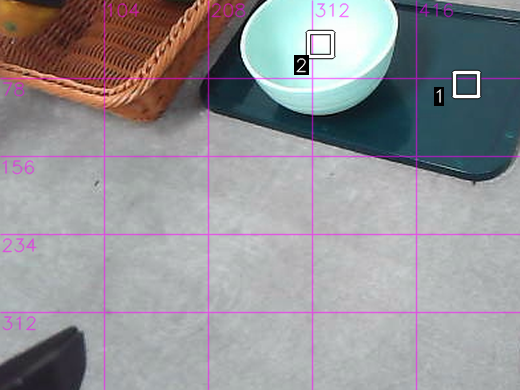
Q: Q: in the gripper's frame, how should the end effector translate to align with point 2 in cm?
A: 1.4 centimetres right, 1.3 centimetres up
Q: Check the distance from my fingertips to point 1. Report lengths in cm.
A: 38.6 centimetres
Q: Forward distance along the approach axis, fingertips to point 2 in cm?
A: 41.2 centimetres
